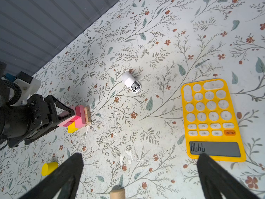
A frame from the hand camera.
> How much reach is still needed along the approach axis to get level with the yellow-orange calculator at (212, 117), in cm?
It's 11 centimeters.
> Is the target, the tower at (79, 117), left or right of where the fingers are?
Looks like left.
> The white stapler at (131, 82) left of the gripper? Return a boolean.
True
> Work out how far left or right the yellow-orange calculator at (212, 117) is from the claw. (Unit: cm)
Maybe 14 centimeters to the right.
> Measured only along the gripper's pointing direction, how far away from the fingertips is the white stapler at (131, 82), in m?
0.21 meters from the fingertips.
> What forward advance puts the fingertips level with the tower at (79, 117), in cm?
22 centimeters or so.
